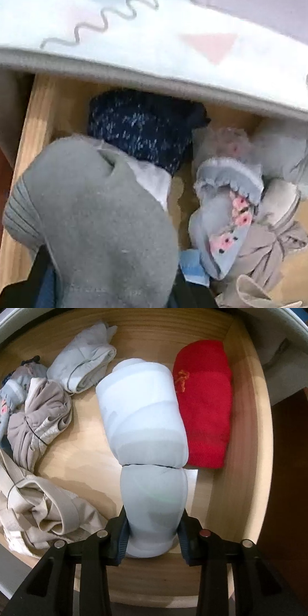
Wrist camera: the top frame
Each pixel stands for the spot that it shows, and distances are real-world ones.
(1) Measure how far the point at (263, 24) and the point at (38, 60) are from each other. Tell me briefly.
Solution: Roughly 13.4 cm.
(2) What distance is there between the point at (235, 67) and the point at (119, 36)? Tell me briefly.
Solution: I get 6.5 cm.
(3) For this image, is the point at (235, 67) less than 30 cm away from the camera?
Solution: yes
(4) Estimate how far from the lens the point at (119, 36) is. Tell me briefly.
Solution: I'd say 17.0 cm.
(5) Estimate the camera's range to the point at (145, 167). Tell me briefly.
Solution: Depth: 26.6 cm.
